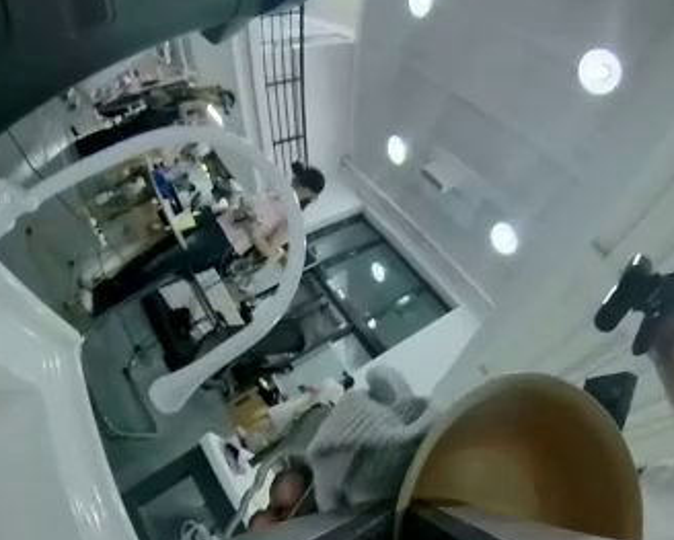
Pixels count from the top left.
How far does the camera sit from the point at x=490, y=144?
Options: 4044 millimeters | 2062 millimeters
4044 millimeters
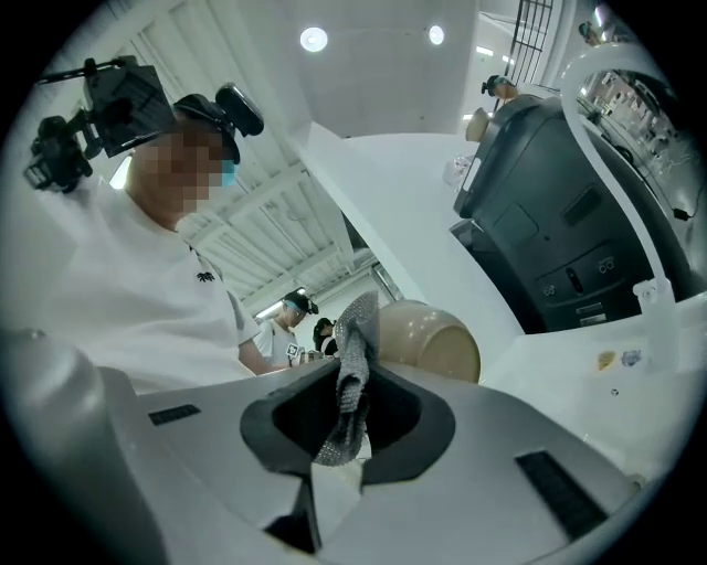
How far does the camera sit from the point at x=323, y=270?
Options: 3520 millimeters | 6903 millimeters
3520 millimeters
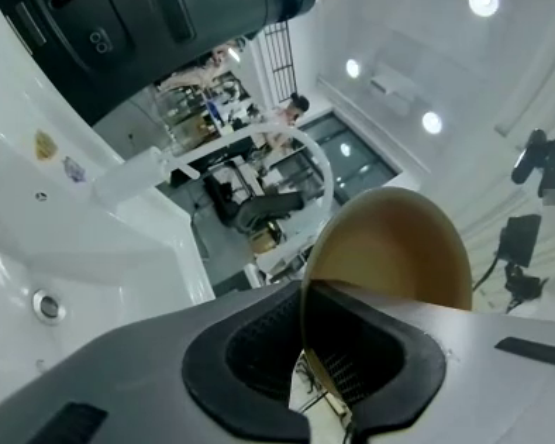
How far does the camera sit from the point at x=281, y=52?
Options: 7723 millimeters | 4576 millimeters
4576 millimeters
